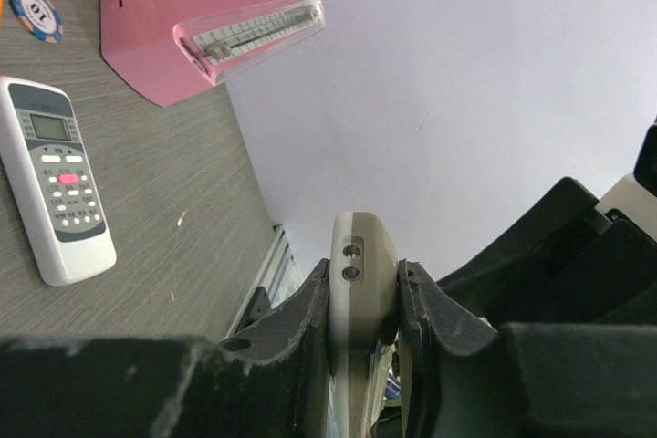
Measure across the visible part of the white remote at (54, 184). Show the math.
True size ≈ 13.2 cm
Edges: (18, 78), (86, 278)
Size in the image = √((86 - 18)² + (278 - 78)²) = 211 px
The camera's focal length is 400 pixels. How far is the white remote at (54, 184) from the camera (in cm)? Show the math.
Depth = focal length × true size / size in the image = 400 × 13.2 / 211 = 25.0 cm
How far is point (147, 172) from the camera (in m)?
0.384
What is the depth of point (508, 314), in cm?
23.2
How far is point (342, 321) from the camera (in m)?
0.106
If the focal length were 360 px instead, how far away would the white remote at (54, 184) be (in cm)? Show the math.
Depth = focal length × true size / size in the image = 360 × 13.2 / 211 = 22.5 cm
